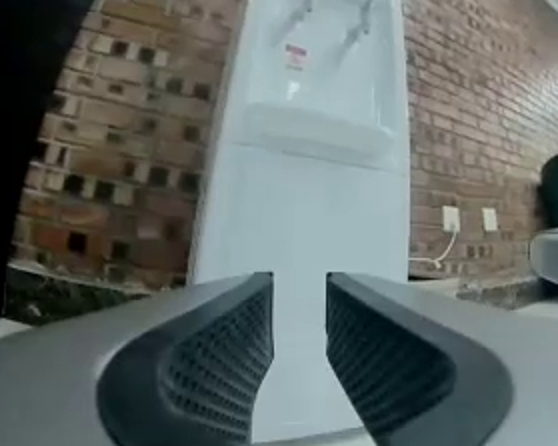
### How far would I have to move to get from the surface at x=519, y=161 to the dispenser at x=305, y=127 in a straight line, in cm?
About 142.4 cm.

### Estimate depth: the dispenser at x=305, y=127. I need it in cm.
Close to 36.9 cm.

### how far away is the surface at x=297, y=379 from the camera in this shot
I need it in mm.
384 mm or so.

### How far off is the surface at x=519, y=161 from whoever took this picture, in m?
Close to 1.213 m.

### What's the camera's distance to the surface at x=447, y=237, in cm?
Maybe 100.1 cm.

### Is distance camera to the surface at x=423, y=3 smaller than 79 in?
yep

